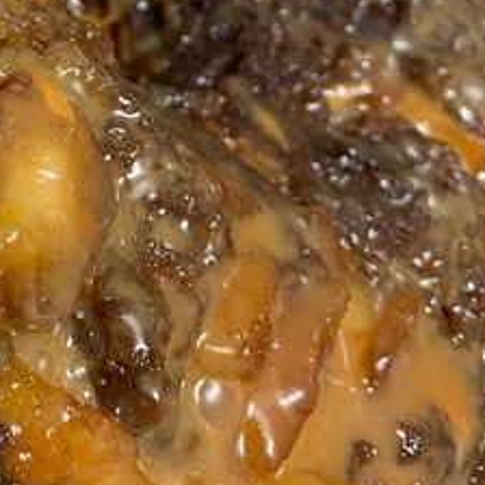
Give an estimate of the distance between point column 187, row 369 and the golden apple piece near column 40, row 200.
A: 19 mm
B: 33 mm
C: 58 mm
D: 102 mm
C

What's the range from the camera to the golden apple piece near column 40, row 200?
A: 449 mm
B: 222 mm
C: 909 mm
A

What's the camera's distance to point column 187, row 369?
A: 874 mm
B: 481 mm
B

